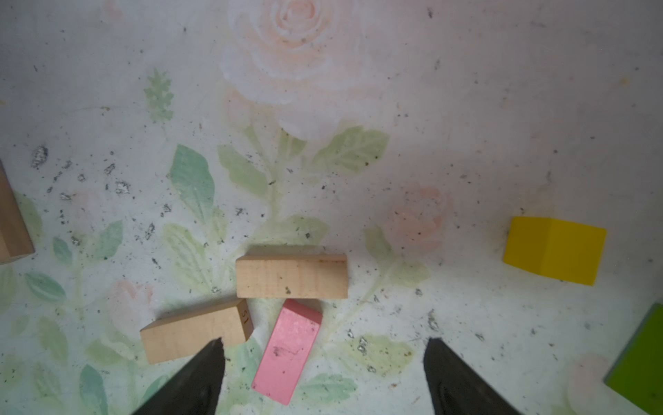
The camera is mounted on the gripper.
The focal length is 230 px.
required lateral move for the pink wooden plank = Left.
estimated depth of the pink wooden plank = 16 centimetres.
